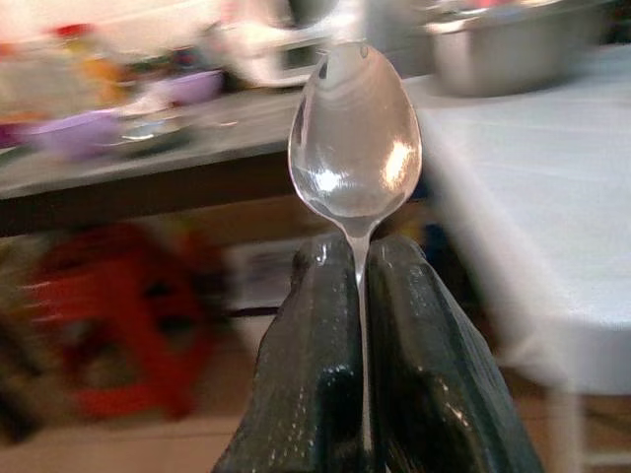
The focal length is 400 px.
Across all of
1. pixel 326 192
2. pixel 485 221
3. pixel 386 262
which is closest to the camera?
pixel 386 262

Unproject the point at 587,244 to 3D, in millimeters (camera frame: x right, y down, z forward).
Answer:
(148, 8, 219)

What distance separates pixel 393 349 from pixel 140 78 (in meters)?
1.207

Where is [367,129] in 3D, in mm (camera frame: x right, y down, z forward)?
(15, -30, 119)

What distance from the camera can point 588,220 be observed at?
238mm

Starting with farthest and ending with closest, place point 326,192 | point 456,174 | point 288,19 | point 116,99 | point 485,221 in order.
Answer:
point 116,99 > point 288,19 > point 456,174 > point 485,221 > point 326,192

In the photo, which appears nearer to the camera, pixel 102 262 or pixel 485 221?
pixel 485 221

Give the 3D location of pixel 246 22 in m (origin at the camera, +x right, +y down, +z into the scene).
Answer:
(-0.161, -0.488, 0.940)

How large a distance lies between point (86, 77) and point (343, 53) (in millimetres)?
1298

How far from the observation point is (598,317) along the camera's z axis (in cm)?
17.2

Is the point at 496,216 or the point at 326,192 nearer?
the point at 326,192

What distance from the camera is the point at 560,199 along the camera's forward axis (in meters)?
0.266

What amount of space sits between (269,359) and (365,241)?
56 millimetres

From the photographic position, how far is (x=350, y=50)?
0.416 feet

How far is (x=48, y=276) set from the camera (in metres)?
0.924

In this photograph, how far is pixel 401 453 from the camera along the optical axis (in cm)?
6.4

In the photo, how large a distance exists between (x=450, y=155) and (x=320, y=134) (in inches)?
11.42

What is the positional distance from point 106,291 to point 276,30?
0.713 meters

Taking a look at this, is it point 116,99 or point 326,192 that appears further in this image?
point 116,99

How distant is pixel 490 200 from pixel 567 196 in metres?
0.047

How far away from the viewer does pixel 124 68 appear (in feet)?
3.544

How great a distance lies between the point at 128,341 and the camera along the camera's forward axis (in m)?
0.972

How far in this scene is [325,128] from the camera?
0.121 m
